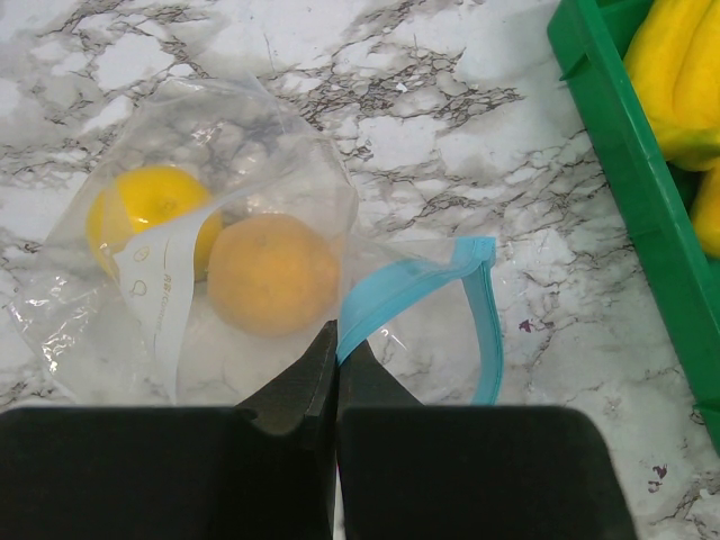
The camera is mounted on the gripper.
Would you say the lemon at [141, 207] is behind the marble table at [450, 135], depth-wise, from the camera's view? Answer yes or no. no
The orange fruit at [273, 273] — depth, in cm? about 23.2 centimeters
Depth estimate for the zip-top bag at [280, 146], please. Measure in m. about 0.320 meters
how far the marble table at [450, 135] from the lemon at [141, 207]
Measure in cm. about 21.5 centimeters
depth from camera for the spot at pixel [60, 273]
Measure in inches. about 12.1 inches
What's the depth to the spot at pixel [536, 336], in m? about 0.311 meters
